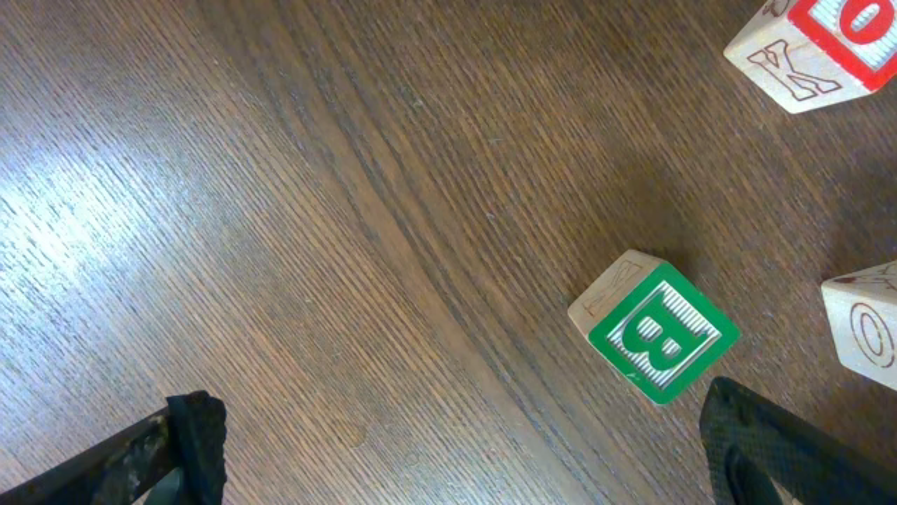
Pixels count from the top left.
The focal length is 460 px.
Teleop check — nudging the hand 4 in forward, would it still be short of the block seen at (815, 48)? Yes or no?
No.

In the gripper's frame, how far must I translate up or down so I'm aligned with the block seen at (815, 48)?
0.069 m up.

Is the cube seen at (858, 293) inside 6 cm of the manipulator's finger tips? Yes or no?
No.

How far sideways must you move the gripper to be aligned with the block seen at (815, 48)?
0.091 m right.

